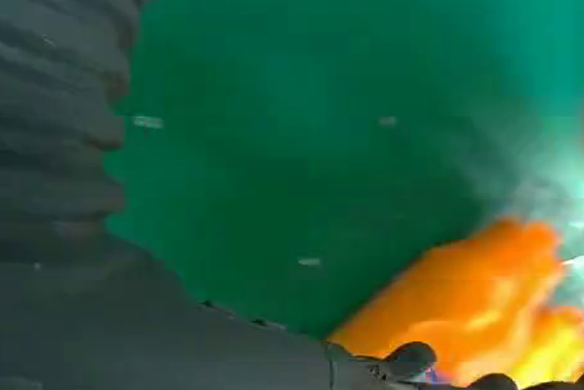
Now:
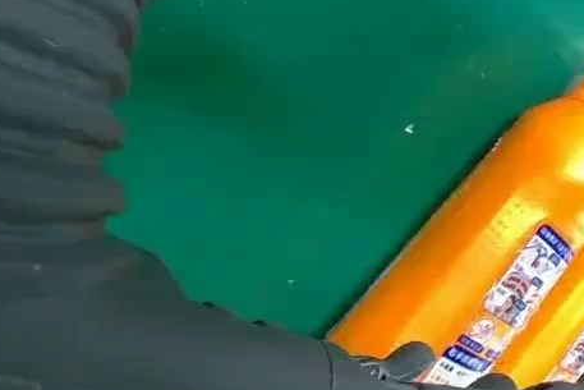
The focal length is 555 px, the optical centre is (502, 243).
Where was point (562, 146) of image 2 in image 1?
[460, 292]
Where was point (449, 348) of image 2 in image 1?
out of view
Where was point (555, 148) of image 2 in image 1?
[453, 294]
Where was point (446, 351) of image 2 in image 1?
out of view
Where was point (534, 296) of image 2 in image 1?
out of view
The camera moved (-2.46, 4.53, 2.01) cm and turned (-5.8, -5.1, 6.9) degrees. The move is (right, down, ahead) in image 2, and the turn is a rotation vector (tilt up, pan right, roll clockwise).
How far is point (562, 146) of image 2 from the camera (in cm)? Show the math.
Match in image 1: (460, 292)
Lens distortion: small
Corrected for the turn = (460, 292) rotated by (5.8, 5.1, -6.9) degrees = (512, 237)
Parallax in y = 237 - 146 = 91 px
Pixels from centre = 237 - 243 = -6 px
Depth = (focal length * move down - pixels from centre * move ahead) / parallax = (555 * 4.53 - (-6) * 2.01) / 91 = (2514.15 - (-12.06)) / 91 = 2526.21 / 91 = 27.8 cm
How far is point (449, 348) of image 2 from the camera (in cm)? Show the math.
Match in image 1: out of view, so can't triangulate
Depth by eye ~ 28.2 cm
